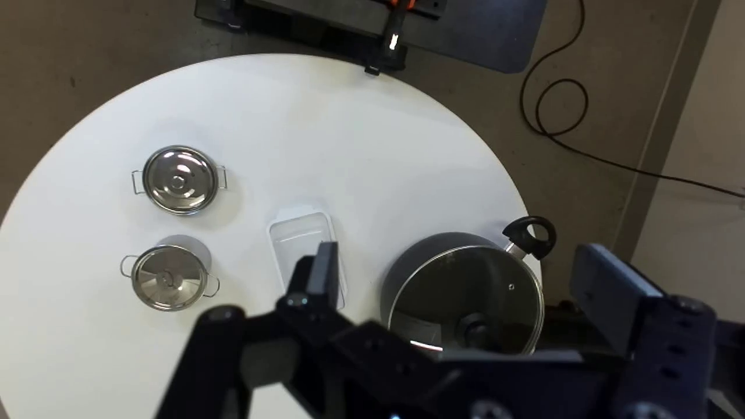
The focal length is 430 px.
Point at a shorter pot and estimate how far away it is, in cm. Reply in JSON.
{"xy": [461, 295], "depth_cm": 63.0}
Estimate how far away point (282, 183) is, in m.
0.63
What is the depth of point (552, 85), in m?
1.56
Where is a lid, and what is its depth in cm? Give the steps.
Pixel: (169, 272)
Opposite edges: (143, 253), (193, 302)
Size in pixels = √((193 − 143)² + (302 − 253)²) = 70 px
True size ≈ 9.1 cm
Depth = focal length × true size / size in pixels = 430 × 9.1 / 70 = 55.9 cm
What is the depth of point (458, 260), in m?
0.62
